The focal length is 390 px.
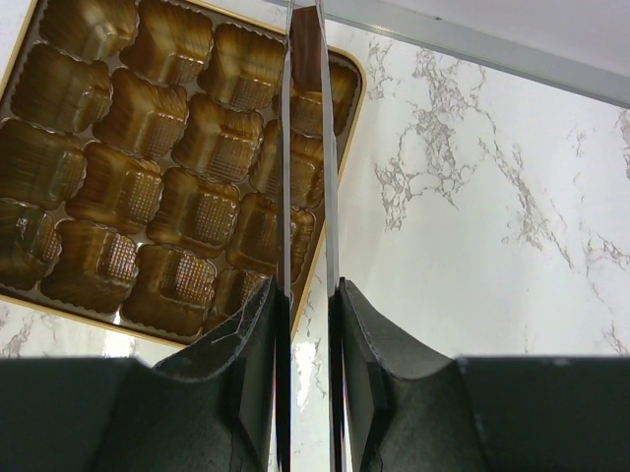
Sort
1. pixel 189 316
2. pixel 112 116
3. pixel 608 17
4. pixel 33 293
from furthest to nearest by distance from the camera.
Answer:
pixel 608 17 > pixel 189 316 > pixel 112 116 > pixel 33 293

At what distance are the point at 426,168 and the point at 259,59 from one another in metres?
0.137

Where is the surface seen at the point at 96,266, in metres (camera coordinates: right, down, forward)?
(-0.136, 0.019, 0.240)

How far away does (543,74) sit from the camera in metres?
0.295

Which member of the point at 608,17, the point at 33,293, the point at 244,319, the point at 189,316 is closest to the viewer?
the point at 244,319

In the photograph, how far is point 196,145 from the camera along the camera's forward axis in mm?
239

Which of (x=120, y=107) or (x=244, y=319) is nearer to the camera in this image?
(x=244, y=319)

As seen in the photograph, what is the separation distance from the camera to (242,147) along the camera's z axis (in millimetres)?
253

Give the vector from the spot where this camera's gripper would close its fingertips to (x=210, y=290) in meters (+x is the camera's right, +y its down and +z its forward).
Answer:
(-0.062, 0.013, 0.091)

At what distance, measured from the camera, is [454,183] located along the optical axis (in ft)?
0.919

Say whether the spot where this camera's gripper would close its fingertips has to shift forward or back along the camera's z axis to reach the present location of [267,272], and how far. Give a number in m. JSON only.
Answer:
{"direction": "forward", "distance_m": 0.104}

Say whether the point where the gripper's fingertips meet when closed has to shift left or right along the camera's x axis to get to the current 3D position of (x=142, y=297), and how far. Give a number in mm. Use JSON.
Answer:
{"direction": "left", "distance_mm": 96}

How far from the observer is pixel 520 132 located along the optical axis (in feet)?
0.948

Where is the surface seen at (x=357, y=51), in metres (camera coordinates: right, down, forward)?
(0.032, -0.134, 0.276)

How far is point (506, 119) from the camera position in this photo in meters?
0.288

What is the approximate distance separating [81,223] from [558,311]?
1.063 ft

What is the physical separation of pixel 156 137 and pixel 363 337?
0.696 ft

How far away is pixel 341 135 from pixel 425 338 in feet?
0.508

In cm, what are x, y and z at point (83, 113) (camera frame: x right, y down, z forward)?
(-14.3, -7.7, 23.7)

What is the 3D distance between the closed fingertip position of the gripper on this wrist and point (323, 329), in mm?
123

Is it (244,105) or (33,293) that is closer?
(33,293)

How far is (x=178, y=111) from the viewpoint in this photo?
0.240m

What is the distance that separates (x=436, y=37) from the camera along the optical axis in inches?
11.38

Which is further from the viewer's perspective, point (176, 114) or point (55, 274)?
point (176, 114)

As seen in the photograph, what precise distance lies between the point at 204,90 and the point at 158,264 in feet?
0.355

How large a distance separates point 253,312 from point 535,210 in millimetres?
260

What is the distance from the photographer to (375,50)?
27.8 centimetres
